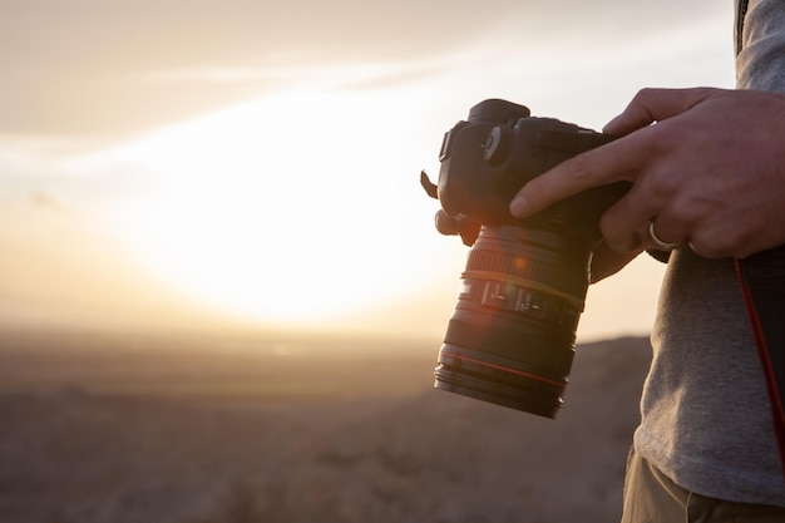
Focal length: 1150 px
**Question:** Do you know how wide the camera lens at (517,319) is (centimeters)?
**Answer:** Somewhere near 7.4 cm.

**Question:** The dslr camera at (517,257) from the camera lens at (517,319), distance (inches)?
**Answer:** Somewhere around 1.5 in.

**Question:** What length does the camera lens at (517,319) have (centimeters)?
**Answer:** Probably 10.9 cm.

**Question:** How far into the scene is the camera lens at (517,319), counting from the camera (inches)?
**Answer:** I'd say 27.3 in.

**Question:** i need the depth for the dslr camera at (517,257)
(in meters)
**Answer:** Close to 0.695 m.

